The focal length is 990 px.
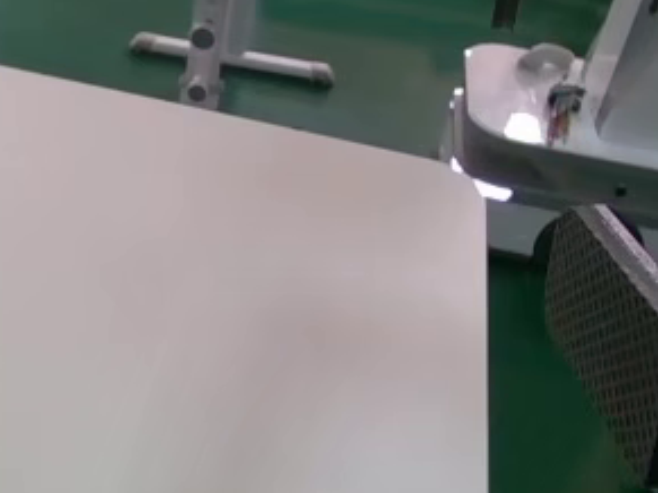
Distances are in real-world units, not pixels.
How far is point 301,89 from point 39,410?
226.5 centimetres

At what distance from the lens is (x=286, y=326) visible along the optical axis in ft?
2.410

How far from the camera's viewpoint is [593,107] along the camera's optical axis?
2.110 metres

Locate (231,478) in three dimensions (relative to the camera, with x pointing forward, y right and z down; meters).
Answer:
(0.611, -0.062, 0.141)

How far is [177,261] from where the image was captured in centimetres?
77.4

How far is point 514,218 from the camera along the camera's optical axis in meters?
2.164

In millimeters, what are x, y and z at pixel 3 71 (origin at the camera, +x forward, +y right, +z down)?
(968, -335, -180)

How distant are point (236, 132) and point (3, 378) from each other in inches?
15.57

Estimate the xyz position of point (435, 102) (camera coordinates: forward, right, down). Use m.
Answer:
(2.873, 0.292, -0.413)

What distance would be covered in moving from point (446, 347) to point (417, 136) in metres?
2.004

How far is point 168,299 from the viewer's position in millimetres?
732

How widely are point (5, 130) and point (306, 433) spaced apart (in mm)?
432

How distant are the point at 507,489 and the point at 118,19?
181.8 centimetres

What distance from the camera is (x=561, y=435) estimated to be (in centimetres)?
198.1

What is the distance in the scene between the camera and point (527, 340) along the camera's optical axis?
2.176 m

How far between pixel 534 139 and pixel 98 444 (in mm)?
1560

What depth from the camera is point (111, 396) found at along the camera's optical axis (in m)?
0.643

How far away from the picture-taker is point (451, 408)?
697 millimetres
